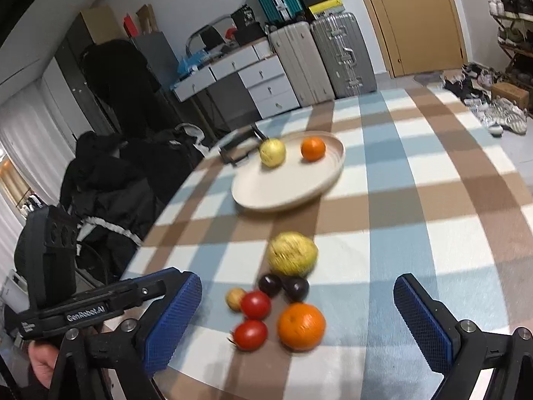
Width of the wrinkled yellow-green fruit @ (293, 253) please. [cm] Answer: My estimate is 5.3 centimeters.
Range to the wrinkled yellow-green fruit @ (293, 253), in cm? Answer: Estimated at 24.2 centimeters.
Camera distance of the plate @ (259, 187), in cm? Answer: 43.4 centimeters or so.
